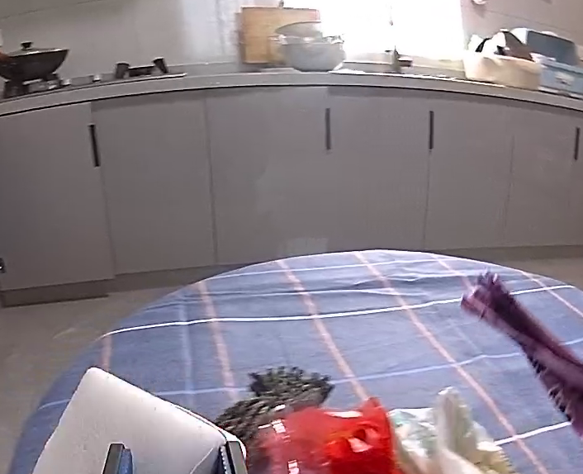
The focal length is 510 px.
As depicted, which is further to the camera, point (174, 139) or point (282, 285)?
point (174, 139)

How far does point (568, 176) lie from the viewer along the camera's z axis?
7.093 feet

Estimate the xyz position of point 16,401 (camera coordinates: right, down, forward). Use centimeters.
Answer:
(-74.9, 44.1, 119.7)

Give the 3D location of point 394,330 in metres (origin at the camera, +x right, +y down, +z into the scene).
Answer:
(0.090, 0.077, 0.430)

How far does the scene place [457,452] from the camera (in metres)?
0.250

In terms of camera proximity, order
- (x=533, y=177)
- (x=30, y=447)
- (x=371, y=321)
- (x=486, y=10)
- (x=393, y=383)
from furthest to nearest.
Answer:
(x=486, y=10) → (x=533, y=177) → (x=371, y=321) → (x=393, y=383) → (x=30, y=447)

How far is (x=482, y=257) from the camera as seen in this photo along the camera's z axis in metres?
2.172

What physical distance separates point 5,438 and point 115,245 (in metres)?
0.860

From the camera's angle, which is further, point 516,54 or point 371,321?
point 516,54

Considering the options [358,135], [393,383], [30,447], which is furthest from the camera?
[358,135]

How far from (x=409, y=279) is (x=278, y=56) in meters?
1.776

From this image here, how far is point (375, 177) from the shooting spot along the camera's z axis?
192.4 cm

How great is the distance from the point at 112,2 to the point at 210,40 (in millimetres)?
456

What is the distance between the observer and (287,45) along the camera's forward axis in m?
1.822

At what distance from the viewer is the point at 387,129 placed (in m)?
1.875

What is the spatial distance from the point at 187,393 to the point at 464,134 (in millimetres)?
1881

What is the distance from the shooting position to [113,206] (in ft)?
5.649

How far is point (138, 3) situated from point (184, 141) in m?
0.813

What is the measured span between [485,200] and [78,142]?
1617 millimetres

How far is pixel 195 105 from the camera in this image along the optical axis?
1684 millimetres

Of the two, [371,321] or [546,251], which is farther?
[546,251]

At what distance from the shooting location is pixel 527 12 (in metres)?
2.454

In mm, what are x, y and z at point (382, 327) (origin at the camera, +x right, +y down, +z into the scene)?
(81, 75, 435)
